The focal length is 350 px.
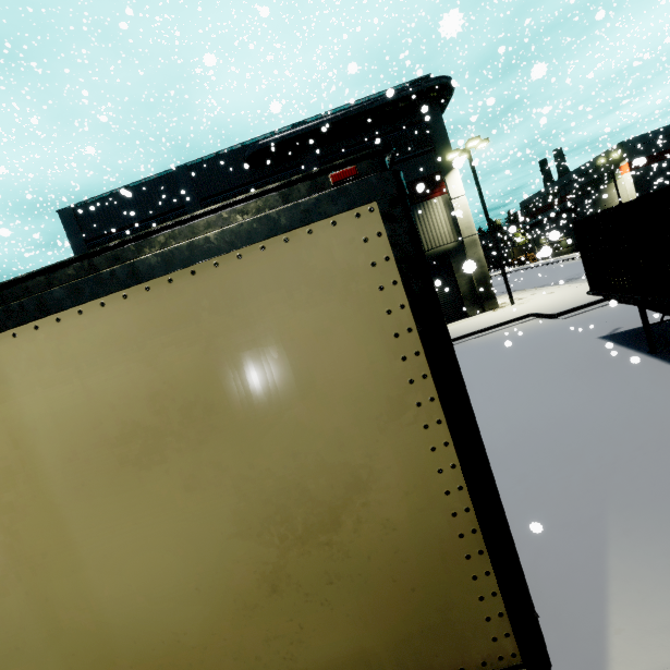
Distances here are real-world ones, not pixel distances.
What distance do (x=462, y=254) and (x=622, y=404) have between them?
17.3 meters

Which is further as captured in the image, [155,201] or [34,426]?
[155,201]

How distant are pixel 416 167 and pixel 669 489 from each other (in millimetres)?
21687

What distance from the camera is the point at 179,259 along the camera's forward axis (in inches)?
66.3

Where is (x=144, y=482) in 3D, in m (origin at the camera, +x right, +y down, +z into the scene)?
(-0.98, 0.76, 1.79)

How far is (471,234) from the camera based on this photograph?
22.0 m

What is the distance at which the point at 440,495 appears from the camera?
1.75 meters

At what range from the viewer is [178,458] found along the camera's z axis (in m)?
1.77

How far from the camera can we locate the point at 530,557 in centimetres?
397

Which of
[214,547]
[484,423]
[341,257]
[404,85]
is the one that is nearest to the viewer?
[341,257]

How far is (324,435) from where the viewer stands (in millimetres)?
1746

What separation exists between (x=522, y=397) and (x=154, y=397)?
8.64 metres

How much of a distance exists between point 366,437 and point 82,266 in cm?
166

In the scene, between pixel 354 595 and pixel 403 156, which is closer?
pixel 354 595

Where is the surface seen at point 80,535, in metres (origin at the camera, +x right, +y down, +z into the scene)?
(-1.34, 1.05, 1.82)

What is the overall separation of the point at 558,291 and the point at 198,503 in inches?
943

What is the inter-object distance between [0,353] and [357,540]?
204 cm

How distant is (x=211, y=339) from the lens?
5.65ft

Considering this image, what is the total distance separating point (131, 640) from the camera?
1858mm

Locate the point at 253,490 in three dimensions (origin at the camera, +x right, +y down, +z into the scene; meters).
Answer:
(-0.42, 0.80, 1.78)

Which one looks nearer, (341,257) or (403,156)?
(341,257)

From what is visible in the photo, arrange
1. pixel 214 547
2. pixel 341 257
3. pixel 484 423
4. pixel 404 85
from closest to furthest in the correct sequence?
pixel 341 257, pixel 214 547, pixel 484 423, pixel 404 85

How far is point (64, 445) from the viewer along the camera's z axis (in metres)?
1.78
